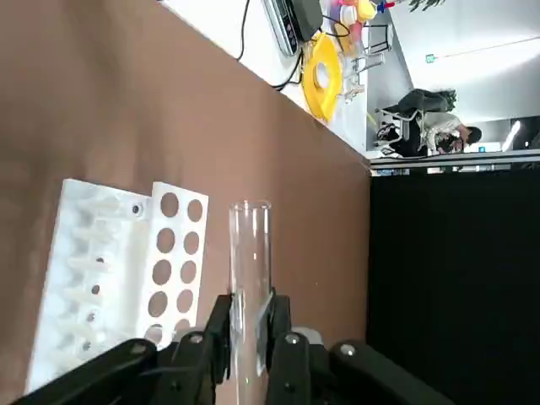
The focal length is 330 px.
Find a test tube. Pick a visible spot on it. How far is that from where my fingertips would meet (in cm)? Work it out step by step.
Where the fingertips would meet: at (254, 313), depth ≈ 15.6 cm
Test tube: at (248, 217), depth ≈ 13.8 cm
Ahead = object depth - fingertip depth = 13.8 - 15.6 = -1.8 cm
Right of the fingertips ≈ -0.1 cm
Down from the fingertips ≈ -4.6 cm
Total distance = √(ahead² + right² + down²) = √((-1.8)² + (-0.1)² + (-4.6)²) = 4.9 cm
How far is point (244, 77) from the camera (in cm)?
56.4
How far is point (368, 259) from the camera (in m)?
1.32
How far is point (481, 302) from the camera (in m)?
1.13
